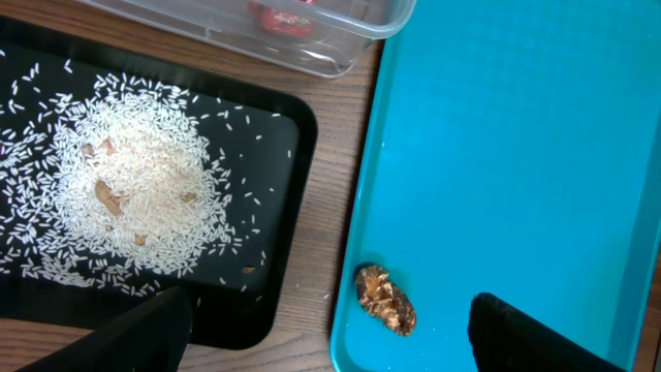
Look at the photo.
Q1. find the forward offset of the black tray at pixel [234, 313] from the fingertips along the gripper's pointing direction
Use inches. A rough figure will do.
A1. 5 in

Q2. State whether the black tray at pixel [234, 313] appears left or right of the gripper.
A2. left

